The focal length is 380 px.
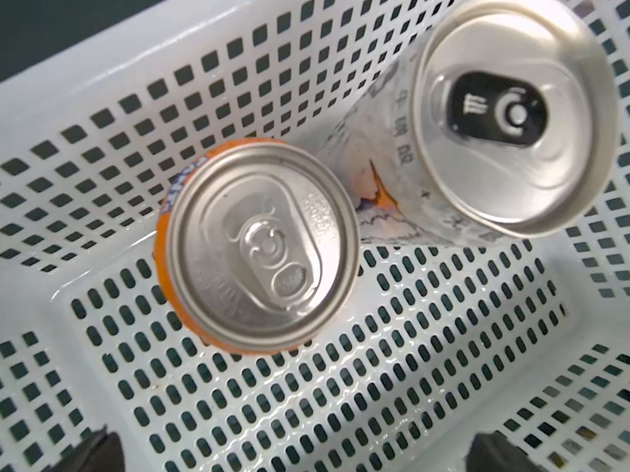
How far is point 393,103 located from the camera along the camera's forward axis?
0.094 meters

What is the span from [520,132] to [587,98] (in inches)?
0.79

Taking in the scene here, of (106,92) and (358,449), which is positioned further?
(358,449)

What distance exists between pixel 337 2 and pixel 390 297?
0.151 metres

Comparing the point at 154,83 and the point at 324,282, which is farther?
the point at 154,83

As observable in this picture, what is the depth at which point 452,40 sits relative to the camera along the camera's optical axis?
0.089m

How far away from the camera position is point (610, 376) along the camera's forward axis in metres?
0.224

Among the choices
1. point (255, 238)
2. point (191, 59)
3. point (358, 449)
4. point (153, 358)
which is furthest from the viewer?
point (358, 449)

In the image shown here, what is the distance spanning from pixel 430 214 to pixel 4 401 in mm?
181

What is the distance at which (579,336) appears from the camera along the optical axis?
0.255 metres

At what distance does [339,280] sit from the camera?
0.367 ft

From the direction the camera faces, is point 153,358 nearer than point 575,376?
Yes

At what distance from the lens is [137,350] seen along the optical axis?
20.1cm

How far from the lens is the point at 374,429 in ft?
0.759

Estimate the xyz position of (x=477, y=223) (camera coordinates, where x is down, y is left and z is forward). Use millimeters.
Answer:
(-3, -36, 88)

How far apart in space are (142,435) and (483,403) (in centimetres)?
20.0

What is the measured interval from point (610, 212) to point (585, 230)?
1.7 cm

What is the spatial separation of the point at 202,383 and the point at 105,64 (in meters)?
0.157

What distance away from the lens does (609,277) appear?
9.08 inches

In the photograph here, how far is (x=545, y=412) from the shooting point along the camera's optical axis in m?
0.224

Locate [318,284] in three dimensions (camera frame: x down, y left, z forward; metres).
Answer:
(0.013, -0.001, 0.110)

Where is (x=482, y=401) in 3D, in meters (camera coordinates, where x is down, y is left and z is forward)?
(0.096, -0.103, 0.243)

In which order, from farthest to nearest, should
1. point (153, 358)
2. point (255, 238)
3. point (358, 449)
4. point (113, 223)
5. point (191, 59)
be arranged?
point (358, 449)
point (153, 358)
point (113, 223)
point (191, 59)
point (255, 238)
